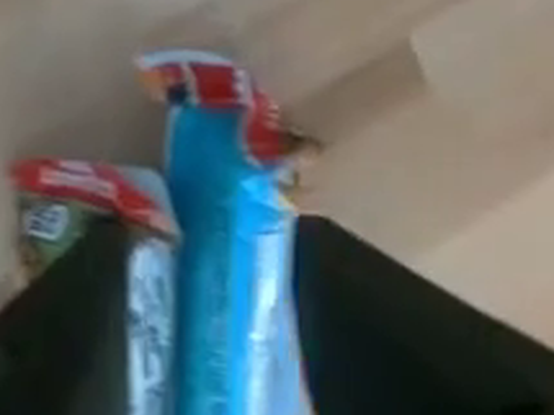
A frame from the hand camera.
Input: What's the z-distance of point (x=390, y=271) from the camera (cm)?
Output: 9.3 centimeters
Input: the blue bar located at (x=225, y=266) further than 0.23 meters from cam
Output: no
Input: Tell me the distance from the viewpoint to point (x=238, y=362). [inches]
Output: 6.1 inches
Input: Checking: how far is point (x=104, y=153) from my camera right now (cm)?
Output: 16.3 centimeters
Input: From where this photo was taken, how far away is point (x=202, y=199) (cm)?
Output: 14.8 centimeters
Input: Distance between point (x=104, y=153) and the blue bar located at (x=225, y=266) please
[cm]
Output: 3.5 centimeters
